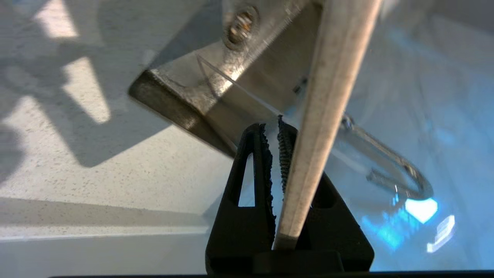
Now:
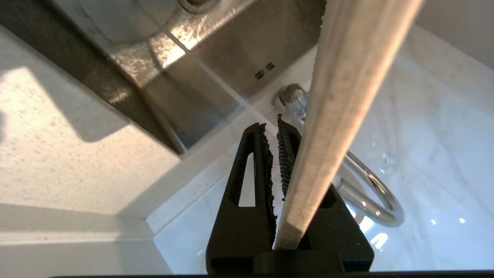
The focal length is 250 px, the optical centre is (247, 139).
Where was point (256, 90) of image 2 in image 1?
[296, 103]
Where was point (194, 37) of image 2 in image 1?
[240, 68]
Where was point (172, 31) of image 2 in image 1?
[223, 69]
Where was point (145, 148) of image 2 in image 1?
[221, 162]
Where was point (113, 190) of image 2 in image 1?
[201, 196]
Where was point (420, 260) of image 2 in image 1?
[462, 230]
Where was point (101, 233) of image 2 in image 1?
[198, 227]
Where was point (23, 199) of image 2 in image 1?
[156, 206]
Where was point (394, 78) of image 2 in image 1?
[419, 71]
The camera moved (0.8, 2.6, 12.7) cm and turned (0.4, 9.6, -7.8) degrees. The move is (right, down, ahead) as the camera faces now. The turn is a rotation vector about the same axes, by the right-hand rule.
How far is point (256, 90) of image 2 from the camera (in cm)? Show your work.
In image 1: (296, 103)
Lens distortion: small
With the camera's turn undone = (296, 103) rotated by (-0.4, -9.6, 7.8) degrees = (258, 109)
Disparity in y = 109 - 90 = 19 px
Pixels from centre = 109 - 139 = -30 px
Depth = (focal length * move down - pixels from centre * move ahead) / disparity = (250 * 2.6 - (-30) * 12.7) / 19 = (650 - (-381)) / 19 = 1031 / 19 = 54.3 cm
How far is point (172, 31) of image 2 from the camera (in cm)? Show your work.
In image 1: (223, 69)
Lens distortion: small
With the camera's turn undone = (223, 69) rotated by (-0.4, -9.6, 7.8) degrees = (190, 63)
Disparity in y = 63 - 31 = 32 px
Pixels from centre = 63 - 139 = -76 px
Depth = (focal length * move down - pixels from centre * move ahead) / disparity = (250 * 2.6 - (-76) * 12.7) / 32 = (650 - (-965.2)) / 32 = 1615.2 / 32 = 50.5 cm
